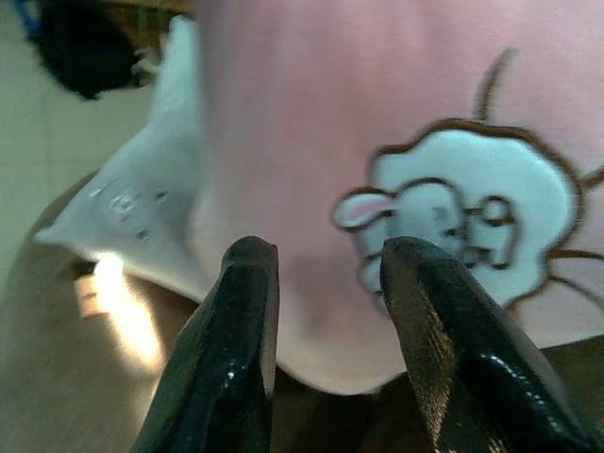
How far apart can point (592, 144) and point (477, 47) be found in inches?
1.41

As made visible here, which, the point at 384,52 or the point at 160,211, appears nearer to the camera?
the point at 384,52

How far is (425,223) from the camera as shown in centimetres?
11.6

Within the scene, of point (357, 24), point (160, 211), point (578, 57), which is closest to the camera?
point (578, 57)

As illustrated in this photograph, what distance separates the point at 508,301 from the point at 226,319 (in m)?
0.098

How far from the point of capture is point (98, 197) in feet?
1.535

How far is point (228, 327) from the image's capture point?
2.46 inches

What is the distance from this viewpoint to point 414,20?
102mm

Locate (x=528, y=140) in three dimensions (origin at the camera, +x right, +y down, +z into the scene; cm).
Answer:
(5.8, -2.1, 9.7)

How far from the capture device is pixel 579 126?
0.089 m

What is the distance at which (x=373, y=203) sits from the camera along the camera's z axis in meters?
0.125

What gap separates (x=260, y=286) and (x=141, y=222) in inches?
16.87

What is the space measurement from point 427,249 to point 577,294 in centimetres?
6.1

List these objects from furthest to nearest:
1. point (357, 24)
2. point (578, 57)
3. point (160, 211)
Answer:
point (160, 211), point (357, 24), point (578, 57)

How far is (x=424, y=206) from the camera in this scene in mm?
113

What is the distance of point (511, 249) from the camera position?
11.3 centimetres

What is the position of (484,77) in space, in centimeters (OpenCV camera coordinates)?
(4.8, -3.8, 9.8)

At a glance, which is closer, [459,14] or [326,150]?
[459,14]

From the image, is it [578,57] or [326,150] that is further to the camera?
[326,150]

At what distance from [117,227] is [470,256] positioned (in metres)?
0.437

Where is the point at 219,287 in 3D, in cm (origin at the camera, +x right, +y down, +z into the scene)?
(-1.5, 1.2, 7.2)

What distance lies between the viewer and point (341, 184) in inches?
5.03

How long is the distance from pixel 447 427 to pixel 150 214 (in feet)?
1.470
